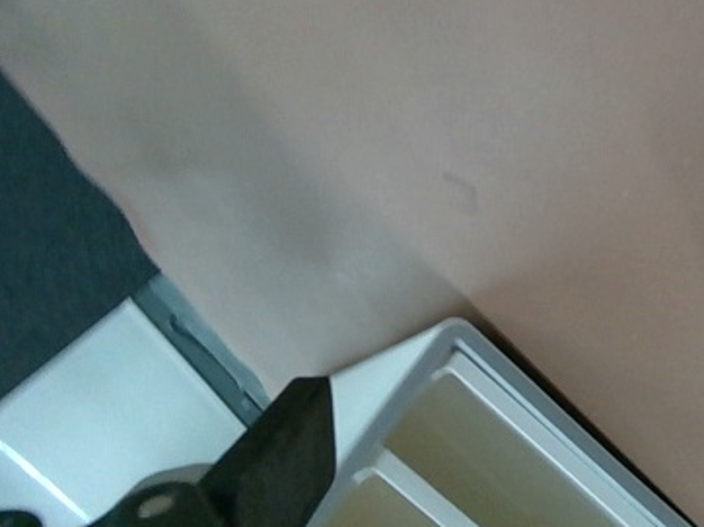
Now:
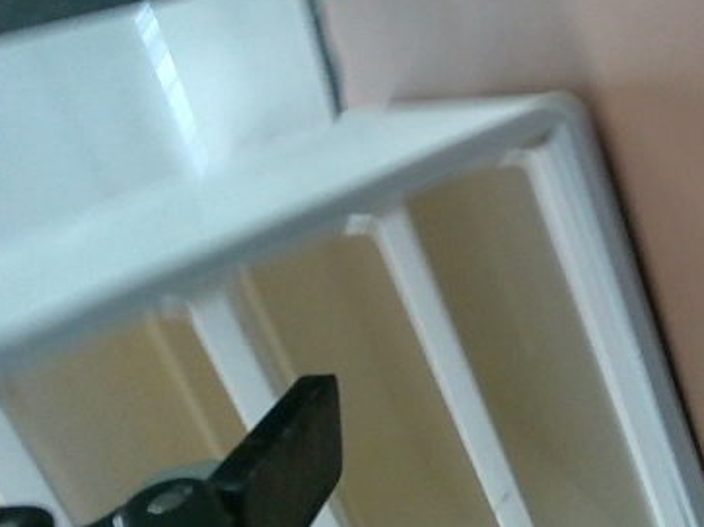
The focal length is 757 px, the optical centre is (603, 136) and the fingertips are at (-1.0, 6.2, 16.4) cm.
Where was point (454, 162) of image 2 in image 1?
[404, 398]
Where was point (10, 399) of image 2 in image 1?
out of view
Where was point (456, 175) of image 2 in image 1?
[409, 407]
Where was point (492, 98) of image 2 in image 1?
[403, 341]
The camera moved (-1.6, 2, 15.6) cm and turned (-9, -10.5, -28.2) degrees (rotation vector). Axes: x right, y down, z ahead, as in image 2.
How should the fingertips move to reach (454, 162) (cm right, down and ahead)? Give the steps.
Match in image 1: (404, 398)
Lens distortion: small, but the point shifts too little to triangulate reliably
Depth by eye ≈ 29.1 cm
Right of the camera = (x − centre x) × depth / focal length = (454 − 603) × 29.1 / 757 = -5.7 cm
Down from the camera = (y − centre y) × depth / focal length = (162 − 136) × 29.1 / 757 = 1.0 cm
Offset = (right, down, depth) − fingertips = (-5.7, 1.0, 29.1) − (-1.0, 6.2, 16.4) = (-4.7, -5.2, 12.7) cm
Between the fingers? no
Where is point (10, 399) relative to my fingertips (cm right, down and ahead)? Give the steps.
Match in image 1: out of view, so can't triangulate
Depth by eye ≈ 27.2 cm
Right of the camera ≈ -21.6 cm
Down from the camera ≈ 9.6 cm
Offset = (right, down, depth) − fingertips = (-21.6, 9.6, 27.2) − (-1.0, 6.2, 16.4) = (-20.6, 3.4, 10.8) cm
Between the fingers? no
